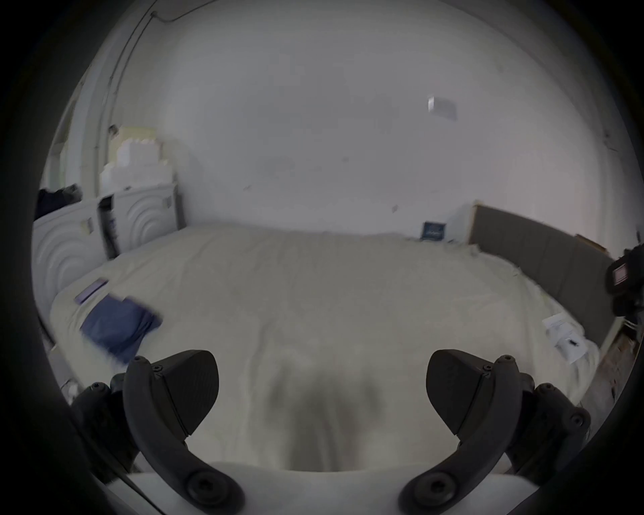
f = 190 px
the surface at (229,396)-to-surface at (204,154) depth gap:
0.868 m
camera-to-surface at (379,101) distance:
0.915 m
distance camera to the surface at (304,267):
0.640 m
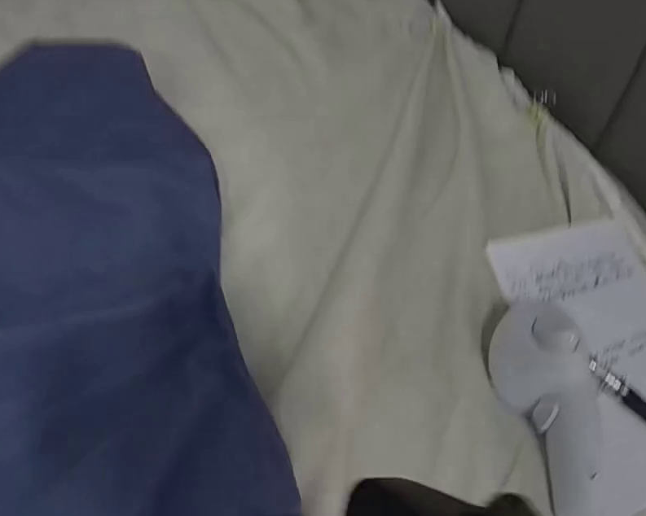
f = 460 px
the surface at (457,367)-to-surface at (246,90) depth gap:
0.108 m
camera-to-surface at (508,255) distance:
0.331 m
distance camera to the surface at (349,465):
0.222 m
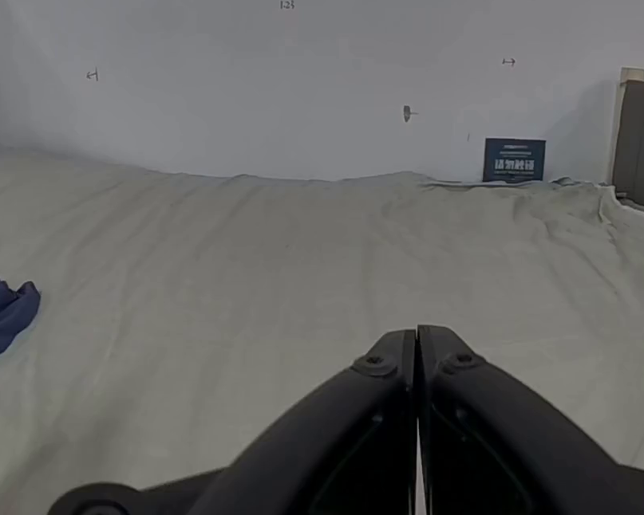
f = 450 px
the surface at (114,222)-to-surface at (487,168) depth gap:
0.306 m
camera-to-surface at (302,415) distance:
0.080 m
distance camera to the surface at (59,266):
0.699 m
